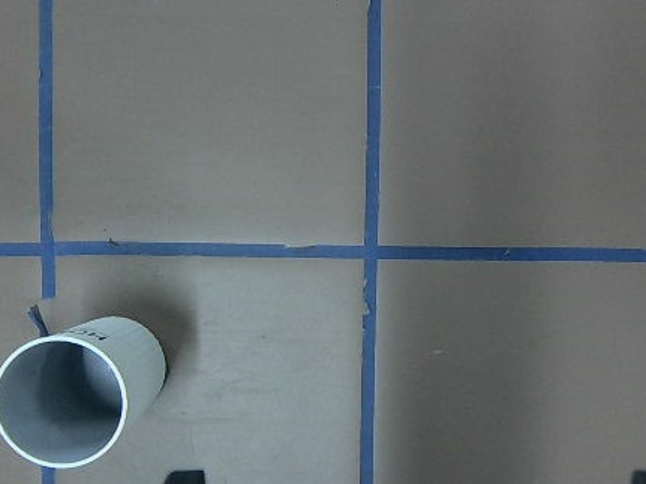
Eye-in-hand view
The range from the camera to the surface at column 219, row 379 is 53.1 cm.
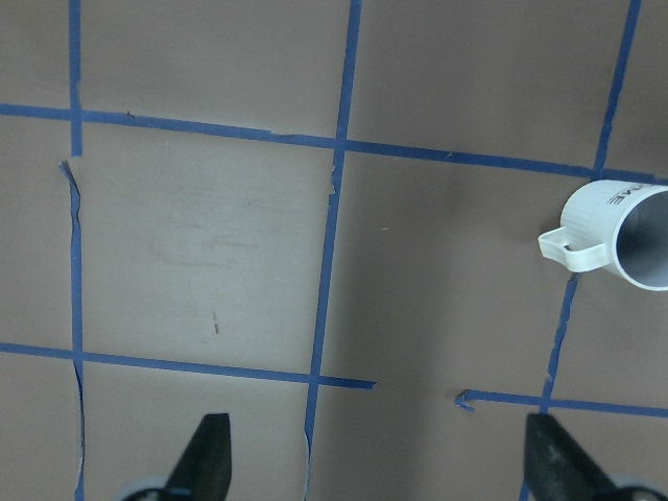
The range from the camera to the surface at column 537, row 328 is 48.8 cm.
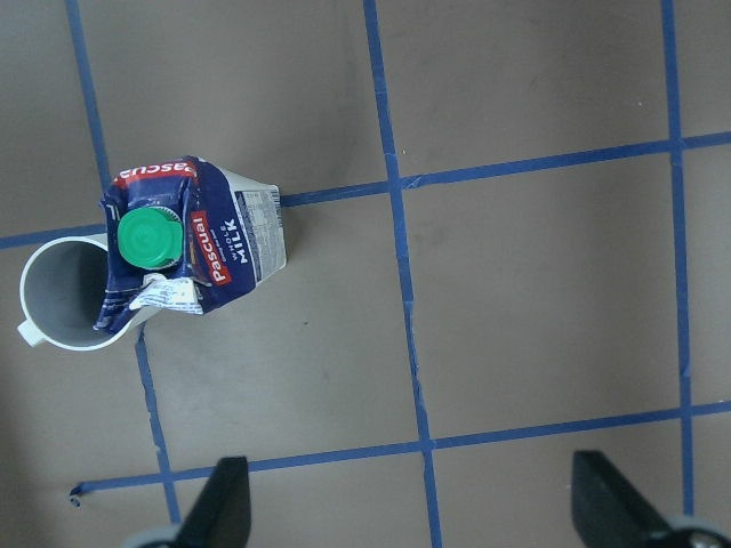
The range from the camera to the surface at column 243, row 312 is 47.6 cm.
